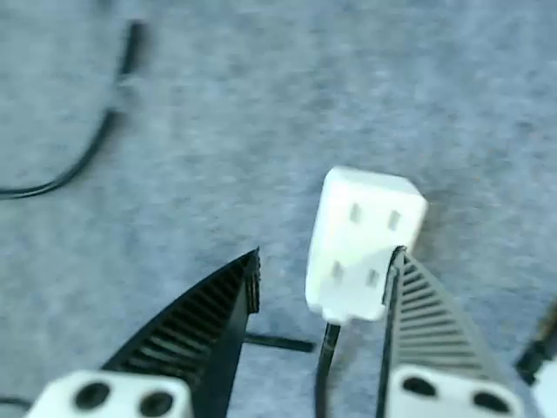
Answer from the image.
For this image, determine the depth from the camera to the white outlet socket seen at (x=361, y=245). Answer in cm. 13.8 cm.
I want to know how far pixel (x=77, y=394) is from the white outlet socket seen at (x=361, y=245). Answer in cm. 9.5 cm.
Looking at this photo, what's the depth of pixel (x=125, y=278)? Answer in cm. 18.6 cm.
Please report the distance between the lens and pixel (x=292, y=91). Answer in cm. 14.0 cm.
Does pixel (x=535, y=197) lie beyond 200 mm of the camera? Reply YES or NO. NO.
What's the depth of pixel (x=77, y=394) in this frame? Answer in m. 0.073 m.
